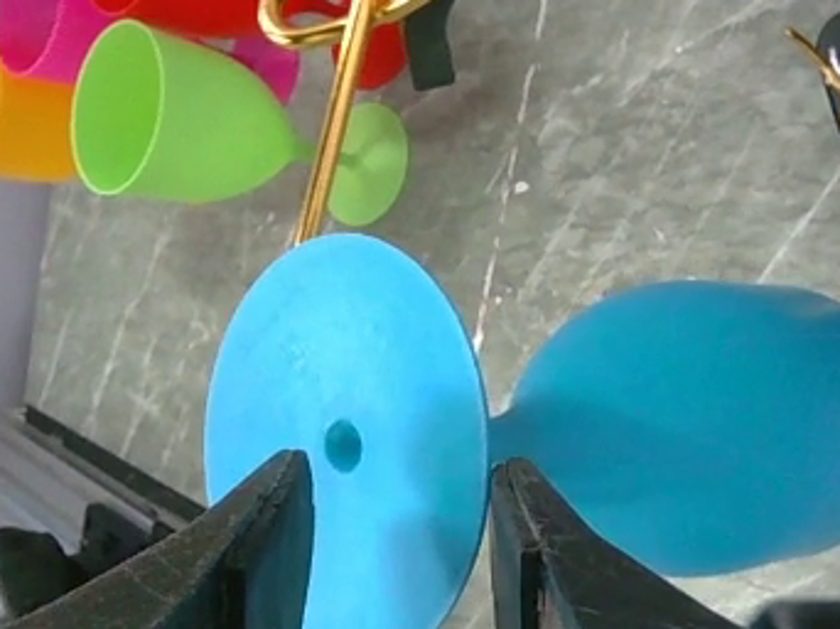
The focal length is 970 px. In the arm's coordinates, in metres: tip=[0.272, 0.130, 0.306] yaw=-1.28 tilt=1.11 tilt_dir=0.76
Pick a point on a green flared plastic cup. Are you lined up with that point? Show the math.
Green flared plastic cup: at (178, 124)
Where the gripper would land if lowered vertically: (430, 460)
Offset right in the picture ~ -0.280 m
Offset up in the picture ~ 0.134 m
Picture right, in the arm's axes = (cos(yaw), sin(yaw)) = (cos(-1.28), sin(-1.28)) = (0.287, -0.958)
Picture up, in the arm's axes = (-sin(yaw), cos(yaw)) = (0.958, 0.287)
Move = offset right * picture right + offset up * picture up = -0.280 * (0.287, -0.958) + 0.134 * (0.958, 0.287) = (0.048, 0.307) m
New position = tip + move = (0.272, 0.130) + (0.048, 0.307) = (0.320, 0.437) m
Distance to move = sqrt(0.048**2 + 0.307**2) = 0.311 m
Lined up (within 0.02 m)? 0.311 >= 0.02, so no
